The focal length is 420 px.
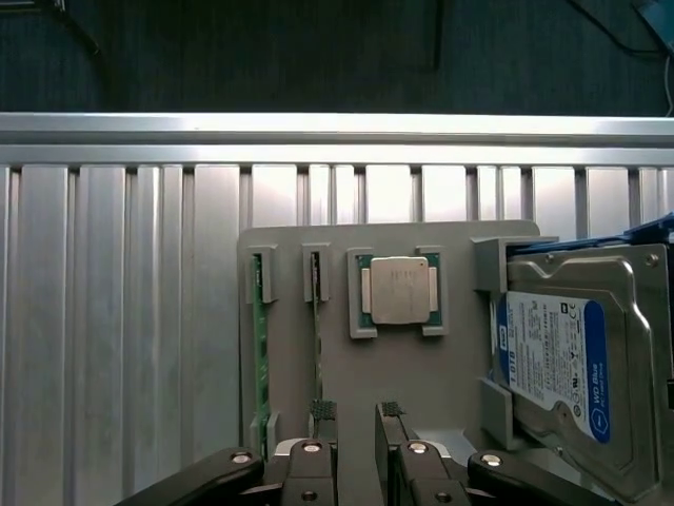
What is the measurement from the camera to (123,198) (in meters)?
0.29

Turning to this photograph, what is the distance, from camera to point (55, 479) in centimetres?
27.7

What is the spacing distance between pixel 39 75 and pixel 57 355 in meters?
1.19

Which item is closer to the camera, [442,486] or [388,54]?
[442,486]

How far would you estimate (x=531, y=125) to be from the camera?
0.30m

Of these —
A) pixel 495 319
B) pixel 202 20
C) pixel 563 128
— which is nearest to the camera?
pixel 495 319

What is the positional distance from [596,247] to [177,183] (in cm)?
25.3

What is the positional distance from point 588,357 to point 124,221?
286 mm

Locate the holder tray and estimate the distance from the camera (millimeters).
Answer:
[421, 369], 280 millimeters

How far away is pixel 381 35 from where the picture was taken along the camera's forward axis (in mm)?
1180

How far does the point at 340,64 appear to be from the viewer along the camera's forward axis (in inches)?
45.90

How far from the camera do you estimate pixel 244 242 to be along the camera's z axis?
0.28m

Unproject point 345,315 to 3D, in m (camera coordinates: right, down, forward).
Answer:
(0.007, 0.039, 0.279)

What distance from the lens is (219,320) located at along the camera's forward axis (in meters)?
0.28

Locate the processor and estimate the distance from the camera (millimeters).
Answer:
(400, 290), 268 millimeters

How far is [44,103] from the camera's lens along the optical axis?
3.655ft

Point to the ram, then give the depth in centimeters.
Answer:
(317, 337), 26.8 centimeters

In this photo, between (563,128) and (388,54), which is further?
(388,54)

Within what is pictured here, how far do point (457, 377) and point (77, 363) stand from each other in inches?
10.21

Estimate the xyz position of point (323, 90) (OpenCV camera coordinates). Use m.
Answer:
(-0.034, -0.469, 1.157)
